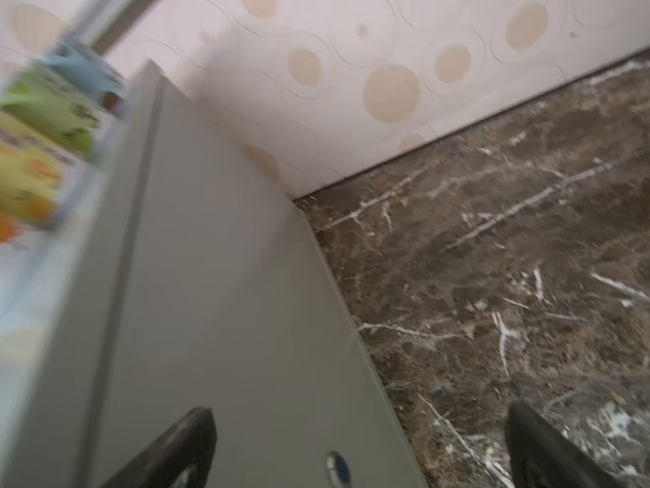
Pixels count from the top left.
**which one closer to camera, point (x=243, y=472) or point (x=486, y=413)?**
Point (x=243, y=472)

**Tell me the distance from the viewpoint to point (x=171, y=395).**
14.7 centimetres

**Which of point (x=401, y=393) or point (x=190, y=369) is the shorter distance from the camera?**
Point (x=190, y=369)

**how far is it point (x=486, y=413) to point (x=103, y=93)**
50.8 centimetres

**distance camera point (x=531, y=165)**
41.4 centimetres

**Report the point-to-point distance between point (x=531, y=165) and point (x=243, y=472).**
48.7 centimetres

